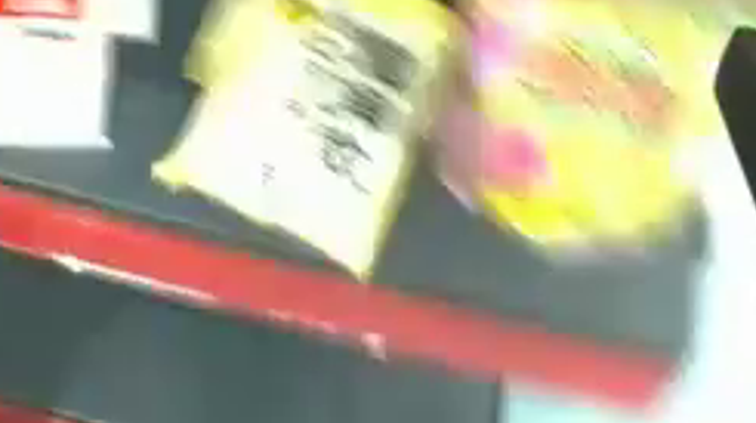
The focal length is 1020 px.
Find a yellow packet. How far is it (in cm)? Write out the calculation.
Position in the image: (300, 134)
Opposite edges: (232, 59), (415, 147)
Span in the image = √((415 − 232)² + (147 − 59)²) = 203 px
Physical span ≈ 12.6 cm
Distance from the camera = focal length × physical span ÷ span in the image = 1020 × 12.6 ÷ 203 = 63.3 cm
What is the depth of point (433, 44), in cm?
65.9
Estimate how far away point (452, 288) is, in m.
0.610
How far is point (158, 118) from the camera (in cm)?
63.8
